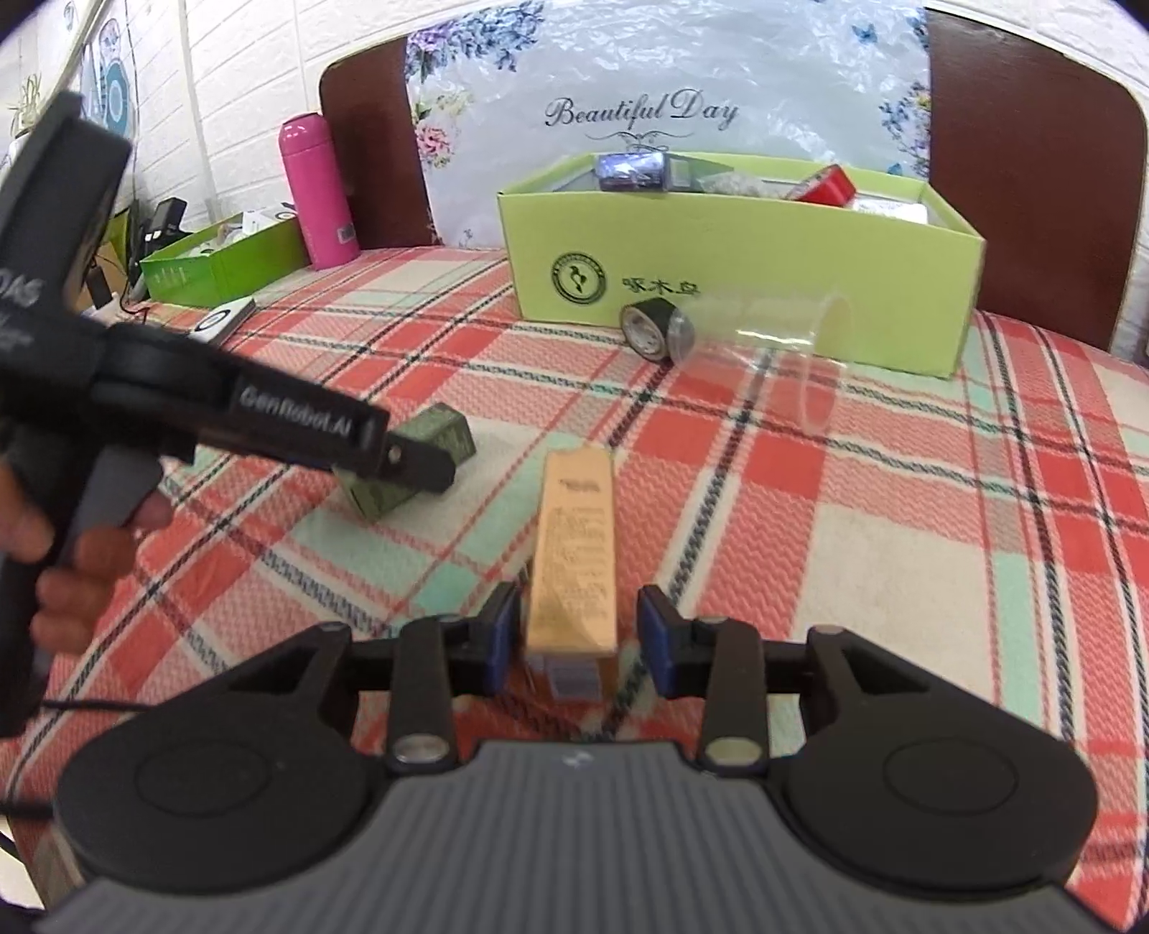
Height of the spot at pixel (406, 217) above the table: 28 millimeters
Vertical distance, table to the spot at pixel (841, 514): 0 millimeters
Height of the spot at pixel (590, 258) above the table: 48 millimeters
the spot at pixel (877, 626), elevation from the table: 0 millimeters
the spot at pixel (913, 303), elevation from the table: 47 millimeters
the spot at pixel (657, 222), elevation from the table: 72 millimeters
